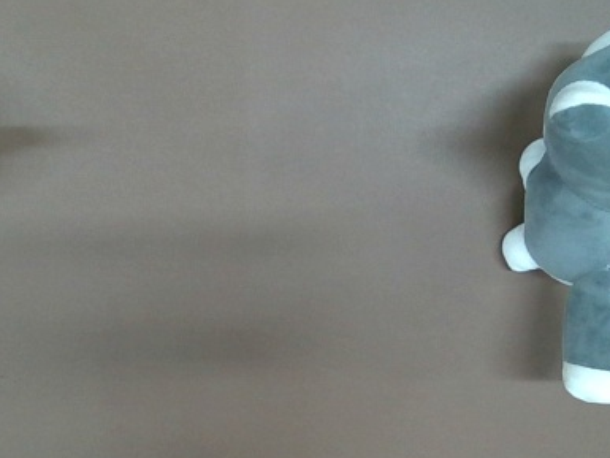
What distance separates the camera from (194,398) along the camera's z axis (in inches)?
22.65

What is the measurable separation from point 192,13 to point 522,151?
30.3 centimetres

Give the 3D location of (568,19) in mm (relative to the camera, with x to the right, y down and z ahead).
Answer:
(215, -170, 511)

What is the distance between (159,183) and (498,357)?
0.344 metres

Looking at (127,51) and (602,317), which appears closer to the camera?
(602,317)

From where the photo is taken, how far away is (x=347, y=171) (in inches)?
21.22

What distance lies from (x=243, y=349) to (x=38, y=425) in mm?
223

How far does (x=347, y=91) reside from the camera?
530 mm

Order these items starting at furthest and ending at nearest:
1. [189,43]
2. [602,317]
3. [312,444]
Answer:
[312,444] > [189,43] > [602,317]

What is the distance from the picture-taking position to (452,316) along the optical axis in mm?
547

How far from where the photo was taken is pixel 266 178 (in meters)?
0.545

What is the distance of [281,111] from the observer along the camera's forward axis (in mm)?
537

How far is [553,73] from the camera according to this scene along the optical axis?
0.516 m

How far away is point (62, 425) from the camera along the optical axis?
1.932ft

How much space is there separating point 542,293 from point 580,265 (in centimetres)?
8.9

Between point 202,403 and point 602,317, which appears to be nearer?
point 602,317

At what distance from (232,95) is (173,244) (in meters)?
0.142

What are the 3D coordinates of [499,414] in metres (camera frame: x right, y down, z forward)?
(0.180, 0.172, 0.555)

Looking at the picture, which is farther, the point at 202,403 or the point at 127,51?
the point at 202,403

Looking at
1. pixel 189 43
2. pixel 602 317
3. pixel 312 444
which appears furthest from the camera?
pixel 312 444

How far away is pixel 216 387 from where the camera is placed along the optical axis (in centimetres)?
57.2

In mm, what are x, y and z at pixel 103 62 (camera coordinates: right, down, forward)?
(-175, -143, 542)

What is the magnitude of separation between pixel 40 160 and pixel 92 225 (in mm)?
74
